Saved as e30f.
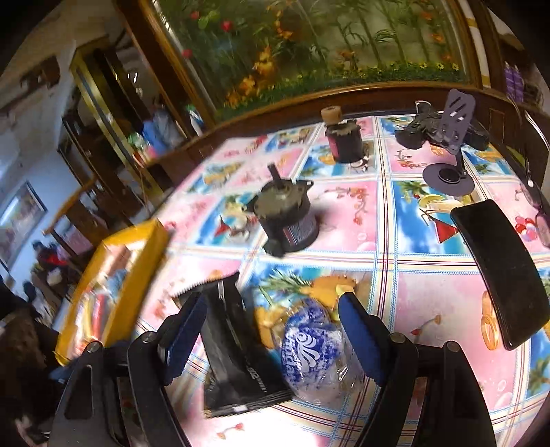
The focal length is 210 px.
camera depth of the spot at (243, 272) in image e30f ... 24.1 centimetres
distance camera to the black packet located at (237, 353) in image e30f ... 14.3 centimetres
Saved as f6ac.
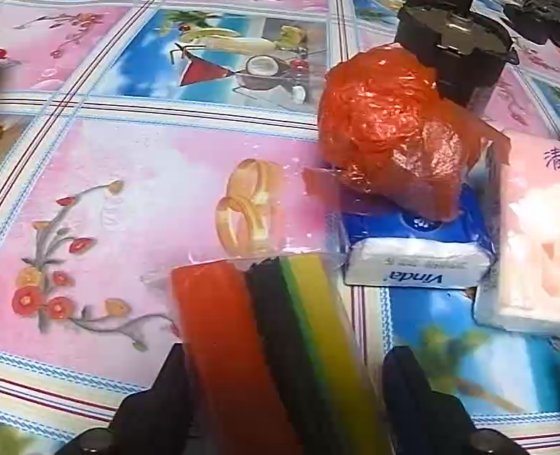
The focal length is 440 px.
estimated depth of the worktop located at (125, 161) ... 18.2 centimetres
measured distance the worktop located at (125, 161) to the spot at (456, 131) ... 13.5 centimetres
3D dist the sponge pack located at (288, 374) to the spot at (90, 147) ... 14.0 centimetres
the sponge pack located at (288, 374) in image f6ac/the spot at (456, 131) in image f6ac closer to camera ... the sponge pack located at (288, 374) in image f6ac
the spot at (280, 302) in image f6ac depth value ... 12.1 centimetres
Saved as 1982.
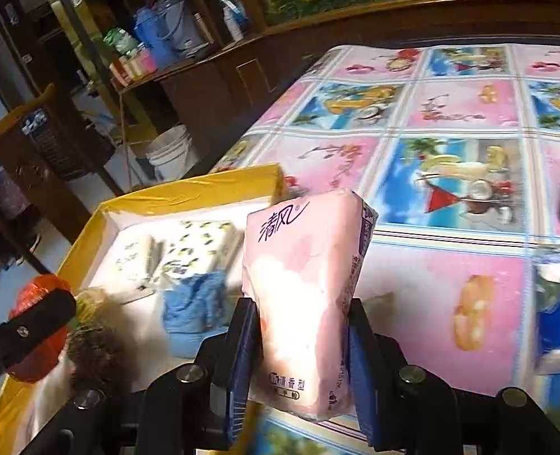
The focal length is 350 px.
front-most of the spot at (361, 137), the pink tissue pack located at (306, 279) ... the pink tissue pack located at (306, 279)
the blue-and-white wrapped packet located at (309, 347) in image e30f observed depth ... 12.8 centimetres
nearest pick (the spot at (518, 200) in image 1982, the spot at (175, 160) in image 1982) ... the spot at (518, 200) in image 1982
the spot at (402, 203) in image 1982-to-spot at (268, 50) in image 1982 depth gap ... 109.9 centimetres
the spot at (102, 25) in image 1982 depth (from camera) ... 161.4 centimetres
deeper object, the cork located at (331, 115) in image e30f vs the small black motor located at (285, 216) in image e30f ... the cork
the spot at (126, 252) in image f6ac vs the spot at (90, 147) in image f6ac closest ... the spot at (126, 252) in image f6ac
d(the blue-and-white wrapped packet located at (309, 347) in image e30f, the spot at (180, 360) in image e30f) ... 8.8 centimetres
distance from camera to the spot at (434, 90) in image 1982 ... 39.1 centimetres
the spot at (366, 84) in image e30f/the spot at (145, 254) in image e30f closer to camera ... the spot at (145, 254) in image e30f
